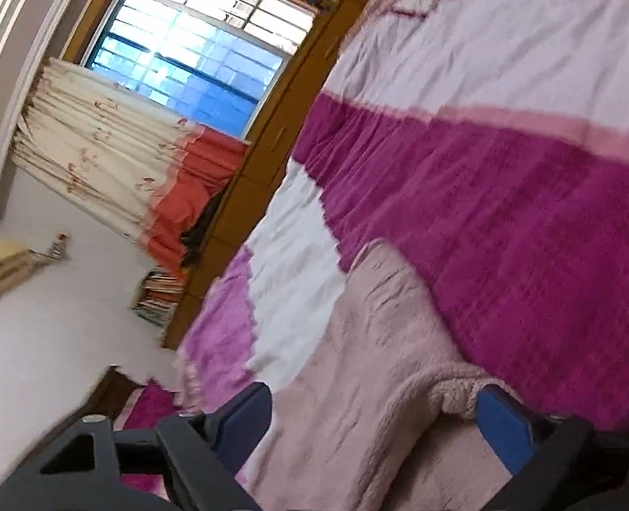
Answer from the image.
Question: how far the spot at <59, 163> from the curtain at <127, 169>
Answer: 1.8 ft

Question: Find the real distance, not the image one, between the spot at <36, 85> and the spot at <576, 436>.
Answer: 11.2 ft

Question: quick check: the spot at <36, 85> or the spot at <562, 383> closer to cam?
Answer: the spot at <562, 383>

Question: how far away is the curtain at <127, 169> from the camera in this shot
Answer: 8.6 ft

